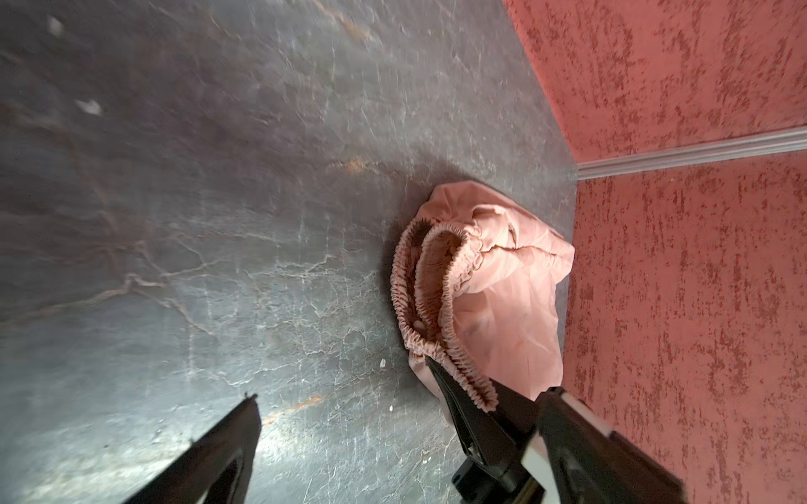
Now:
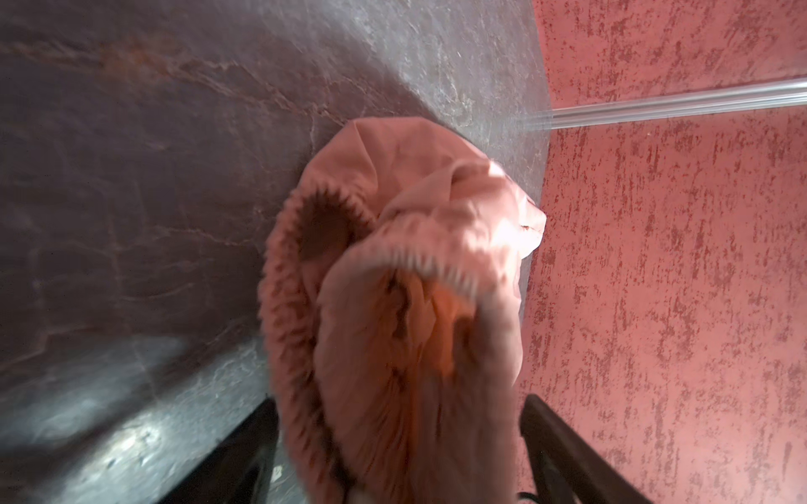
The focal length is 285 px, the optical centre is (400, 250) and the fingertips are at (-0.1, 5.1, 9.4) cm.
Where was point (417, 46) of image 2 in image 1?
[456, 139]
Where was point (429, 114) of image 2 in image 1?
[466, 175]
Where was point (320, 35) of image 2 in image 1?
[410, 144]
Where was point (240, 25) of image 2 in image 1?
[382, 146]
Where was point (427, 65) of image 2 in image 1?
[463, 148]
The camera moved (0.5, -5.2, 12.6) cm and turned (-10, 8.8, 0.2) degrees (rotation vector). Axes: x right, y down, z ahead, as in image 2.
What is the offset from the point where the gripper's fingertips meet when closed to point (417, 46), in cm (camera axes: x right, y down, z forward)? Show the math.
Same point in image 1: (456, 139)
Lens distortion: small
With the camera's turn undone = (456, 139) rotated by (10, -8.8, -0.2) degrees = (414, 80)
Shift in y = 80 − 46 = 34 px
Pixels from centre = 80 − 250 = -170 px
Depth = (focal length × move down − pixels from centre × move ahead) ÷ shift = (285 × (-5.2) − (-170) × 12.6) ÷ 34 = (-1482 − (-2142)) ÷ 34 = 660 ÷ 34 = 19.4 cm
Right of the camera ≈ 1.1 cm
Down from the camera ≈ -13.0 cm
From the fingertips = (right, down, depth) − fingertips = (1.1, -13.0, 19.4) − (-0.1, 5.1, 9.4) = (1.2, -18.1, 10.0) cm
If I closed now, would that point be between the fingertips? no
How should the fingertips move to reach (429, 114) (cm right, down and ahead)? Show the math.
Same point in image 1: (466, 175)
Lens distortion: small
With the camera's turn undone = (466, 175) rotated by (10, -8.8, -0.2) degrees = (423, 121)
Shift in y = 121 − 114 = 7 px, too small to triangulate
Estimated depth ≈ 21.8 cm
Right of the camera ≈ 2.2 cm
Down from the camera ≈ -9.7 cm
From the fingertips = (right, down, depth) − fingertips = (2.2, -9.7, 21.8) − (-0.1, 5.1, 9.4) = (2.3, -14.8, 12.4) cm
If I closed now, would that point be between the fingertips? no
